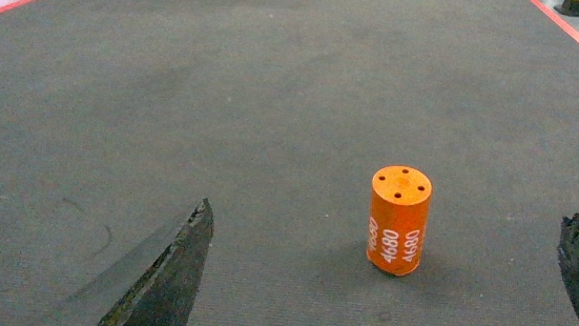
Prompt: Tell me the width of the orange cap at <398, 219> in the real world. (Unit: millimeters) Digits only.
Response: 43

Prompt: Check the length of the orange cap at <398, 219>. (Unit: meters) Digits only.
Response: 0.089

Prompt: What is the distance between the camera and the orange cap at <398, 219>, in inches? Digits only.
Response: 12.1

